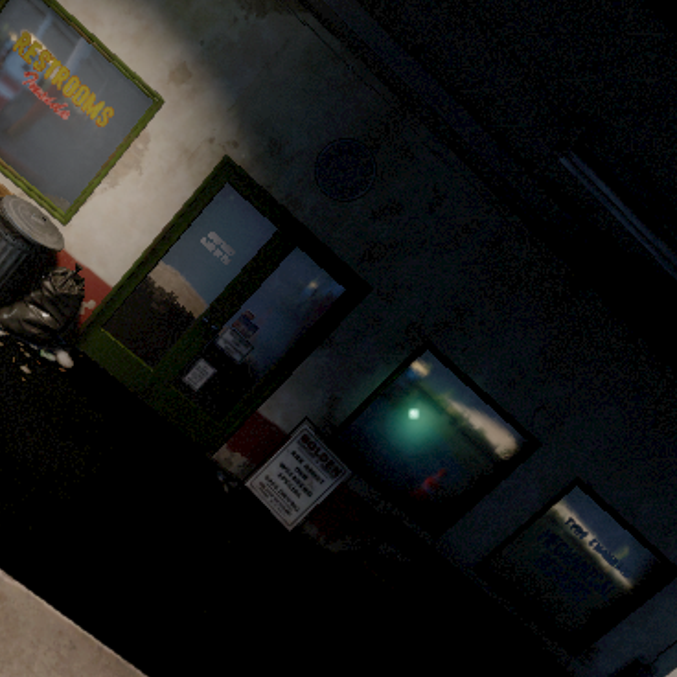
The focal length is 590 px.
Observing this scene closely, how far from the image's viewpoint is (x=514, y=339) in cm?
625

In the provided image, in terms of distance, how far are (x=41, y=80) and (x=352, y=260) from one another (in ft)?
11.3

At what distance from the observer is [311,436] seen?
6.03 metres

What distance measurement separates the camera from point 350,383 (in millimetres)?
6253

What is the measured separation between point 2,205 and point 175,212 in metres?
1.54

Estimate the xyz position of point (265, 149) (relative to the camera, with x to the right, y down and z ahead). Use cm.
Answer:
(-71, -182, 550)

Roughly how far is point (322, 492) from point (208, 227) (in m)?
2.91

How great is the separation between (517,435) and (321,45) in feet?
14.6

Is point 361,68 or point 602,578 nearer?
point 361,68

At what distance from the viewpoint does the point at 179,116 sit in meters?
5.34

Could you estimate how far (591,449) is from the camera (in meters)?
6.69

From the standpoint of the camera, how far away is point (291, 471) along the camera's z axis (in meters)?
6.09

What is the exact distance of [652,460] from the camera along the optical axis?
267 inches

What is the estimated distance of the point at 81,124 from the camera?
533 cm

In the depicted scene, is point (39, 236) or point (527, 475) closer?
point (39, 236)

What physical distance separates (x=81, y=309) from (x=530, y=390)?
4.73 m

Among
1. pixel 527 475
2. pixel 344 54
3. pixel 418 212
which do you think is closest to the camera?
pixel 344 54

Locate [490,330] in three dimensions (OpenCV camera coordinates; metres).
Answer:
(1.51, -0.11, 6.20)

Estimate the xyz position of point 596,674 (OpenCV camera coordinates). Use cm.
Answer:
(300, 393, 756)

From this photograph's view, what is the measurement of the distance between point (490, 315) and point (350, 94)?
258 cm

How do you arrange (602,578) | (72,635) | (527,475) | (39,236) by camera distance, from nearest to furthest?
(72,635), (39,236), (527,475), (602,578)

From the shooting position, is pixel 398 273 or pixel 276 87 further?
pixel 398 273

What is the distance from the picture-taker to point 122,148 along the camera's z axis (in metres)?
5.35
